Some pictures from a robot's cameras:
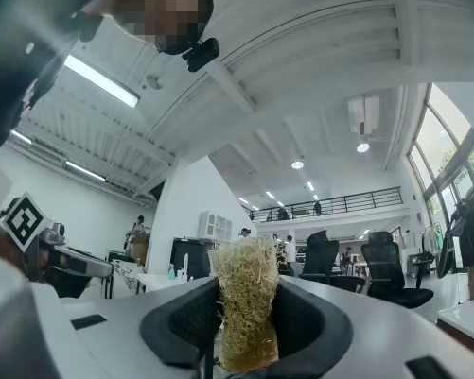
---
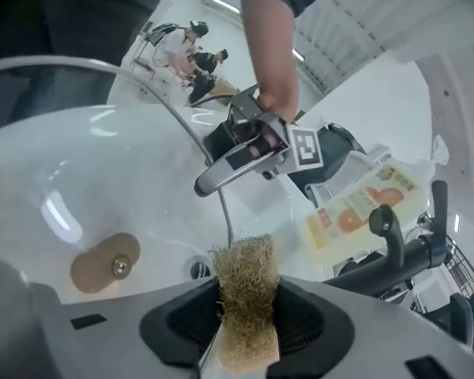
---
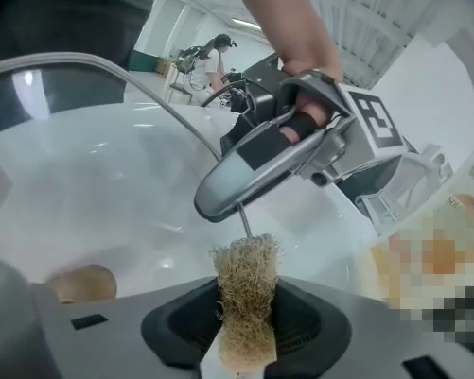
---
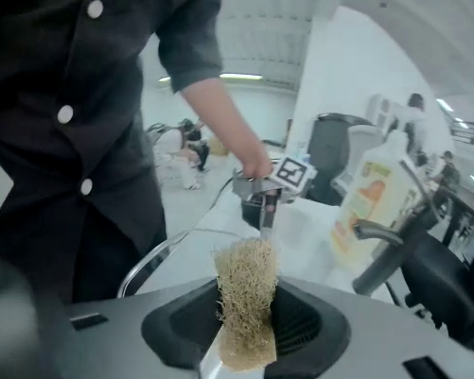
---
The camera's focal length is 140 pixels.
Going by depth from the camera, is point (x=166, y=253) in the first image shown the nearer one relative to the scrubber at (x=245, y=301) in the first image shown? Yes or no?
no
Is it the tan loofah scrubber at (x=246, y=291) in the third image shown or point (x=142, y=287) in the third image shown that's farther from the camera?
point (x=142, y=287) in the third image shown
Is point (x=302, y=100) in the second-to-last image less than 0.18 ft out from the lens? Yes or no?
no
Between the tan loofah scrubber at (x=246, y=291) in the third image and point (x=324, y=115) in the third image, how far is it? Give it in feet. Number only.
0.4
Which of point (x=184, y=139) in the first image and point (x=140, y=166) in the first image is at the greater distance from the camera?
point (x=140, y=166) in the first image
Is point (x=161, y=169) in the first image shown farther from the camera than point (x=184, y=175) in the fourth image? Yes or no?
yes
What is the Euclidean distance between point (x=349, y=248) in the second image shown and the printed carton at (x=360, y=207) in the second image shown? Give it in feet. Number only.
0.2
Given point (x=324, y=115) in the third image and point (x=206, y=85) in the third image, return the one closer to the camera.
point (x=324, y=115) in the third image
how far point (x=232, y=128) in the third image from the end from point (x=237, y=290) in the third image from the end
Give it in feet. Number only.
0.7
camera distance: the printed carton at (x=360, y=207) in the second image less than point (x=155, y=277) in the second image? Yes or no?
no
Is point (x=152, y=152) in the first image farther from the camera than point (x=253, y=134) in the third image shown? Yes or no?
yes
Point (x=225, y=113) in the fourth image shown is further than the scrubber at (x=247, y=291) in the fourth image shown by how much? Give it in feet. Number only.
0.7
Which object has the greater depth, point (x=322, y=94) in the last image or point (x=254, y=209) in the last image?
point (x=322, y=94) in the last image
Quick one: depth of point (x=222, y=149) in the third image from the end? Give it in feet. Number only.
0.8
